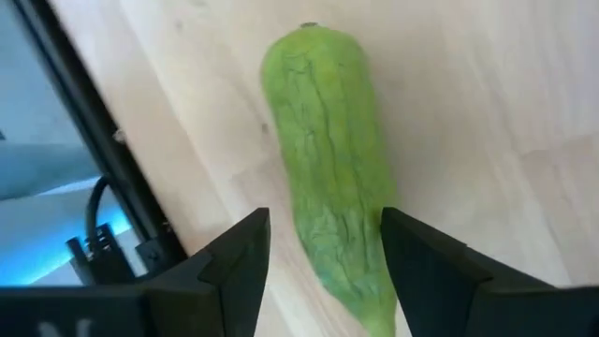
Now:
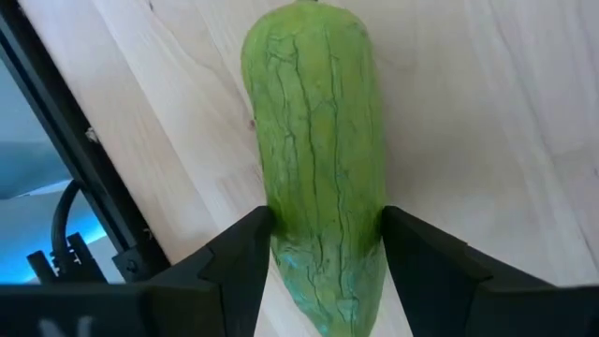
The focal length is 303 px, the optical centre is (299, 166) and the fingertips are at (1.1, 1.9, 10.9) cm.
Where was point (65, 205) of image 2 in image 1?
[95, 199]
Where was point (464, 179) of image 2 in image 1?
[451, 175]
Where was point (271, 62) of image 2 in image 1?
[290, 75]
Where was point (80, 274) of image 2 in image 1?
[109, 259]
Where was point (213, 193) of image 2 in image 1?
[229, 188]
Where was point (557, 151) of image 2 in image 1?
[524, 151]
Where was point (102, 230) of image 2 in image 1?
[128, 222]
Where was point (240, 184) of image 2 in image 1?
[253, 181]
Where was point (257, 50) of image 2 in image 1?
[276, 66]
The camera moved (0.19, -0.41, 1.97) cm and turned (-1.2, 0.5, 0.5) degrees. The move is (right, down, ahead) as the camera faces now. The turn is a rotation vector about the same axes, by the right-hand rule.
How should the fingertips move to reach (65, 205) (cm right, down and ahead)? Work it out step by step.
Match in image 1: (95, 199)
Lens distortion: small
Corrected for the turn = (95, 199) rotated by (1.2, -0.5, -0.5) degrees = (92, 195)
Parallax in x = 92 - 65 = 27 px
Pixels from centre = 92 - 299 = -207 px
Depth = (focal length * move right - pixels from centre * move ahead) / parallax = (303 * 0.19 - (-207) * 1.97) / 27 = (57.57 - (-407.79)) / 27 = 465.36 / 27 = 17.2 cm
Right of the camera ≈ -13.5 cm
Down from the camera ≈ 2.3 cm
Offset = (right, down, depth) - fingertips = (-13.5, 2.3, 17.2) - (1.1, 1.9, 10.9) = (-14.6, 0.4, 6.3) cm
Between the fingers? no
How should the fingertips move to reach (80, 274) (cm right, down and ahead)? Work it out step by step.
Match in image 1: (109, 259)
Lens distortion: small
Corrected for the turn = (109, 259) rotated by (1.2, -0.5, -0.5) degrees = (107, 254)
Parallax in x = 107 - 80 = 27 px
Pixels from centre = 107 - 299 = -192 px
Depth = (focal length * move right - pixels from centre * move ahead) / parallax = (303 * 0.19 - (-192) * 1.97) / 27 = (57.57 - (-378.24)) / 27 = 435.81 / 27 = 16.1 cm
Right of the camera ≈ -11.9 cm
Down from the camera ≈ 5.9 cm
Offset = (right, down, depth) - fingertips = (-11.9, 5.9, 16.1) - (1.1, 1.9, 10.9) = (-13.0, 4.0, 5.2) cm
Between the fingers? no
